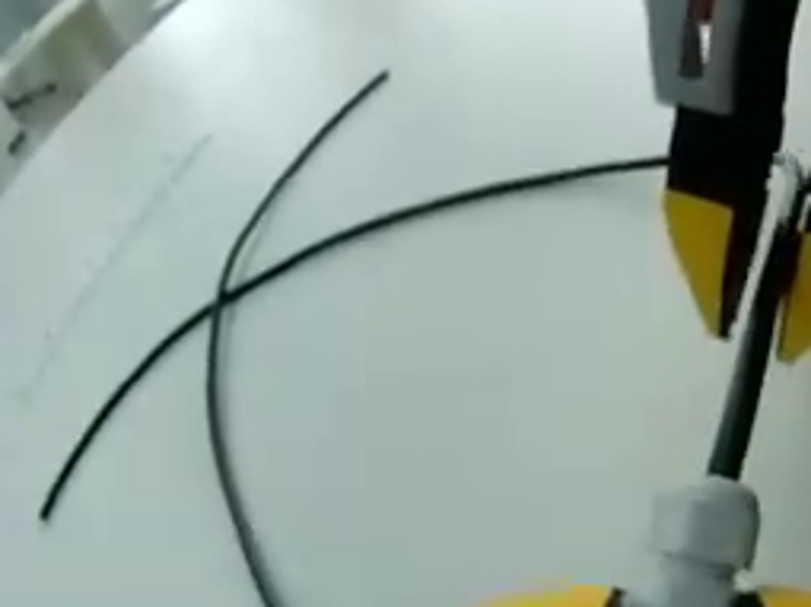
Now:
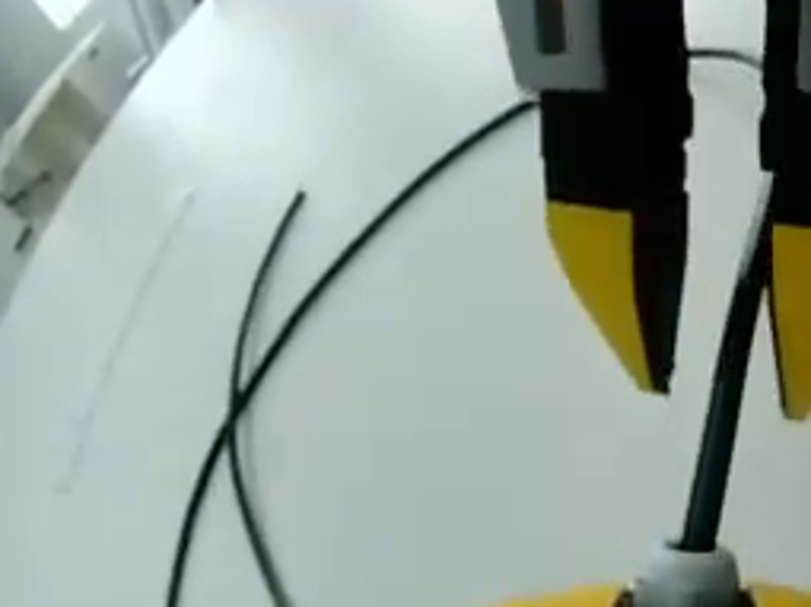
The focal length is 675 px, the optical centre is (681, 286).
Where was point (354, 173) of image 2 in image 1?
[369, 151]
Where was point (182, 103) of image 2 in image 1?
[206, 47]
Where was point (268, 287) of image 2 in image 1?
[257, 237]
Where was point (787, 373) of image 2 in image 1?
moved
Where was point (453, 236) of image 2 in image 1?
[456, 231]
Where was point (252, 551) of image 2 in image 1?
[201, 494]
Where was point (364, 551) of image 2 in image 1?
[315, 514]
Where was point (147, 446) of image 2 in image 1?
[112, 371]
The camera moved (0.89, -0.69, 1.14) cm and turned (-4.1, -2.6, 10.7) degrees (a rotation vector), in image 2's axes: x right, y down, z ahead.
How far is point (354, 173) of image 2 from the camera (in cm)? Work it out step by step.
Match in image 1: (369, 151)
Lens distortion: too large to triangulate
Estimated depth ≈ 39.4 cm
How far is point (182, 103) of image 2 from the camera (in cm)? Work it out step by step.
Match in image 1: (206, 47)
Lens distortion: too large to triangulate
Estimated depth ≈ 66.0 cm
